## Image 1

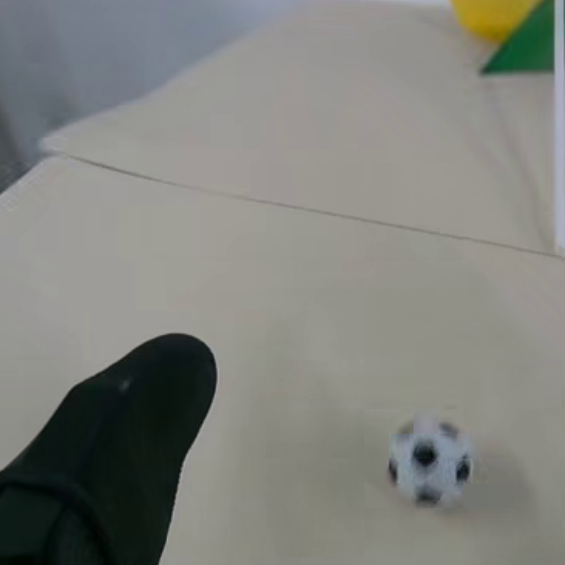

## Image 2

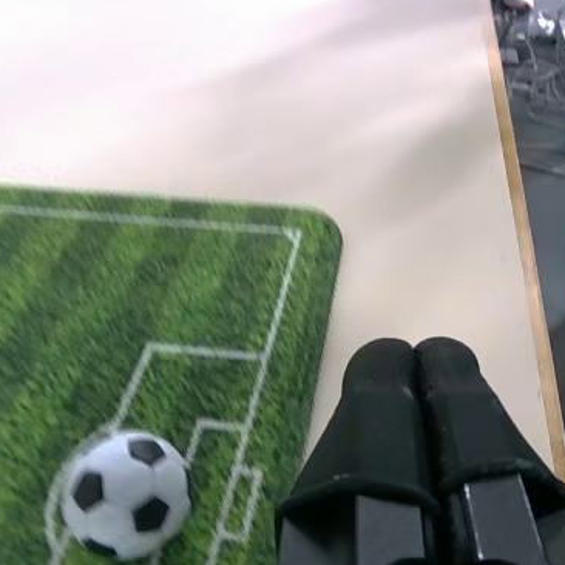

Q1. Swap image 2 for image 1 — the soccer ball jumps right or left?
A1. right

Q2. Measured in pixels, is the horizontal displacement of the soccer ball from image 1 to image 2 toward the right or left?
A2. left

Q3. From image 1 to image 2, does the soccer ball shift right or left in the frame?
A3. left

